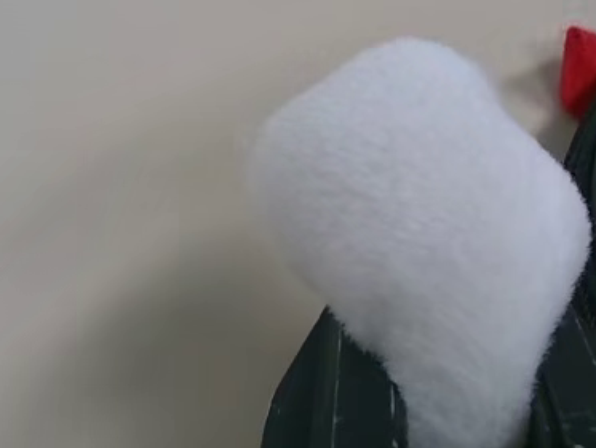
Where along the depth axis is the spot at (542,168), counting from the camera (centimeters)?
7.0 centimeters.
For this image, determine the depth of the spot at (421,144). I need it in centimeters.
6.9 centimeters.
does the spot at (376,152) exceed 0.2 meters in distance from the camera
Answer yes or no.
No.
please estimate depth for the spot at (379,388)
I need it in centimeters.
6.2 centimeters.
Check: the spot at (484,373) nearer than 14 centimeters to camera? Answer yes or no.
Yes.
